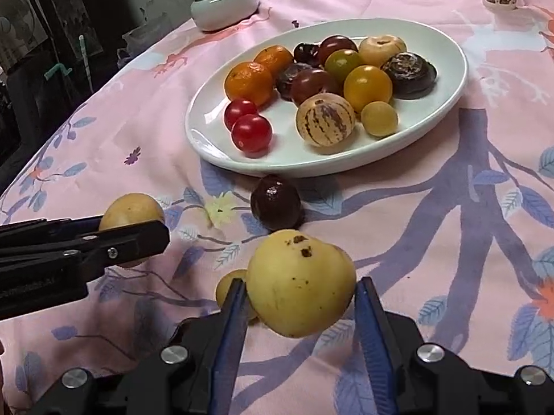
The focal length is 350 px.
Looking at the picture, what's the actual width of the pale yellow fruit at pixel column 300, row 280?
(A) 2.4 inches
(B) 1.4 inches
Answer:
B
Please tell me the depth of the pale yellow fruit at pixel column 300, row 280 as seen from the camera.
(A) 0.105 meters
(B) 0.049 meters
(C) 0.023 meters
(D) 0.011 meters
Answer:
A
